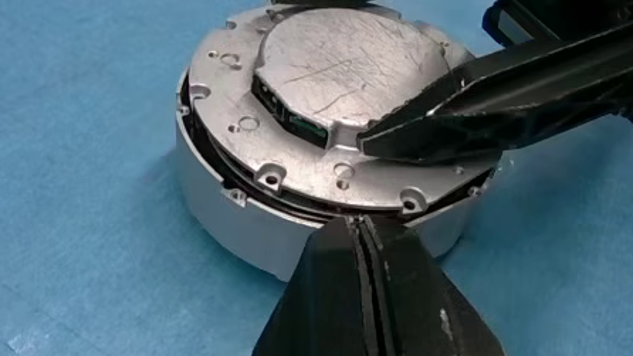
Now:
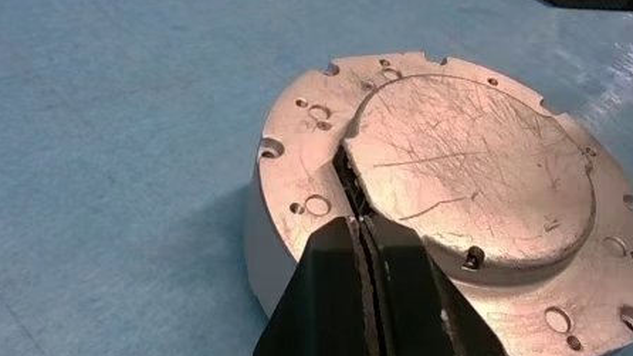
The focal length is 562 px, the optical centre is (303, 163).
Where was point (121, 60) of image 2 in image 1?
[37, 59]
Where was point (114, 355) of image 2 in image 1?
[82, 289]
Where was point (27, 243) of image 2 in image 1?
out of view
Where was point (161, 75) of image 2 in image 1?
[75, 64]
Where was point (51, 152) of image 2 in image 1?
out of view
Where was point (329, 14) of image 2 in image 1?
out of view
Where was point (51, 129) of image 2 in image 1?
out of view
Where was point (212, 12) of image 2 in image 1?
out of view
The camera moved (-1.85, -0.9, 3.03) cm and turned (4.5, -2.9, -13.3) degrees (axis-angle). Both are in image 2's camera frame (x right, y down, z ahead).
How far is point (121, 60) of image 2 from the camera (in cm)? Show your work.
In image 1: (37, 59)
Lens distortion: small
Without the rotation = (37, 59) rotated by (-4.5, 2.9, 13.3) degrees = (99, 53)
Shift in x = 99 - 121 = -22 px
Pixels from centre = 99 - 303 = -204 px
Depth = (focal length * move right - pixels from centre * move ahead) / shift = (562 * (-1.85) - (-204) * 3.03) / (-22) = (-1039.7 - (-618.12)) / (-22) = -421.58 / (-22) = 19.2 cm
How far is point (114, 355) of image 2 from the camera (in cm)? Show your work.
In image 1: (82, 289)
Lens distortion: small
Without the rotation = (82, 289) rotated by (-4.5, 2.9, 13.3) degrees = (83, 282)
Shift in y = 282 - 355 = -73 px
Pixels from centre = 282 - 163 = 119 px
Depth = (focal length * move down - pixels from centre * move ahead) / shift = (562 * (-0.9) - 119 * 3.03) / (-73) = (-505.8 - 360.57) / (-73) = -866.37 / (-73) = 11.9 cm
